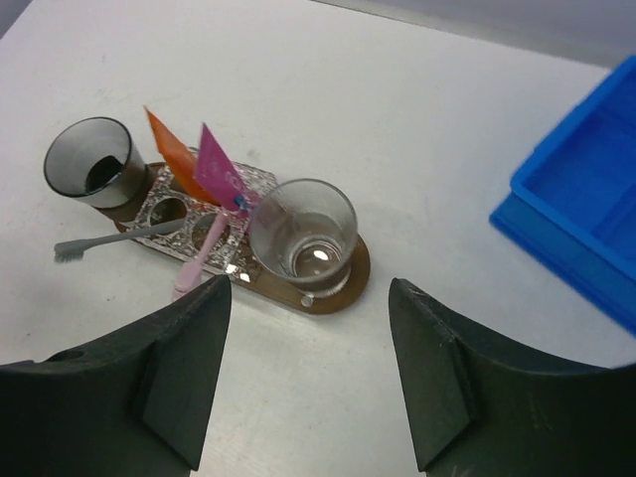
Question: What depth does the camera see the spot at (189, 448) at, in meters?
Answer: About 0.101 m

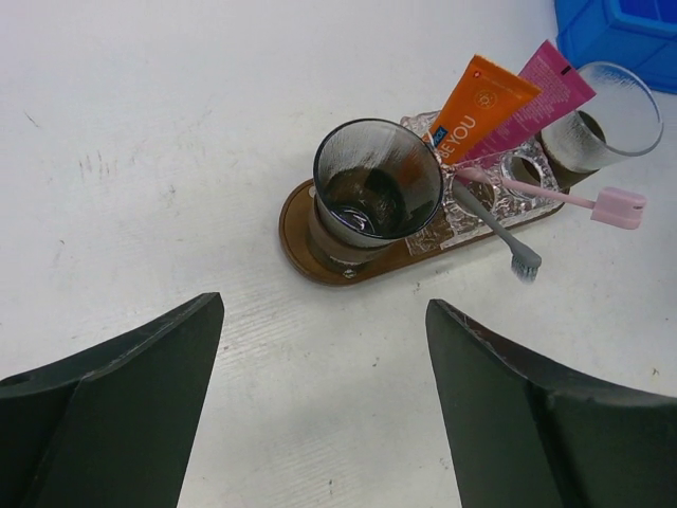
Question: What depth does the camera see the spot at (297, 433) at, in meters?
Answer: About 0.331 m

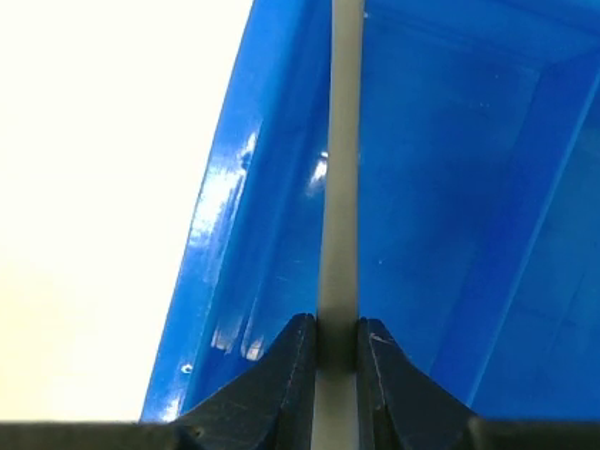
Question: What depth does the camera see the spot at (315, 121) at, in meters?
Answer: About 0.217 m

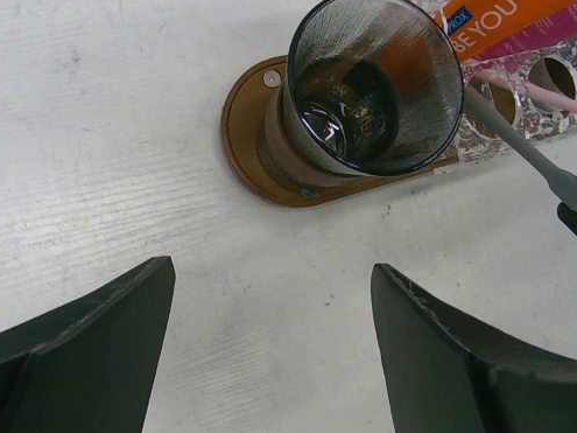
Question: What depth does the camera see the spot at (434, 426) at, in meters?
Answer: About 0.085 m

